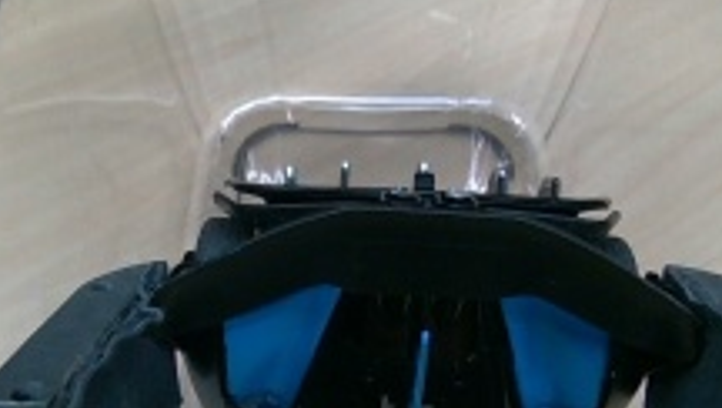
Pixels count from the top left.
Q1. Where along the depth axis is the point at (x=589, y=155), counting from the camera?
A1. 27.4 centimetres

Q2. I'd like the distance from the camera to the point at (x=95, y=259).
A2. 25.5 centimetres

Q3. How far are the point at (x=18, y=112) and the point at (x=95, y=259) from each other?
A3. 7.9 centimetres

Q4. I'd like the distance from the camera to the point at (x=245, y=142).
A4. 28.2 centimetres

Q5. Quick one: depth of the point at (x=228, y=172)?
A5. 27.4 centimetres

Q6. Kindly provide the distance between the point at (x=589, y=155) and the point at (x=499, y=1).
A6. 8.8 centimetres

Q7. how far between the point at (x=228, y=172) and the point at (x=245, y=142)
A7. 1.5 centimetres

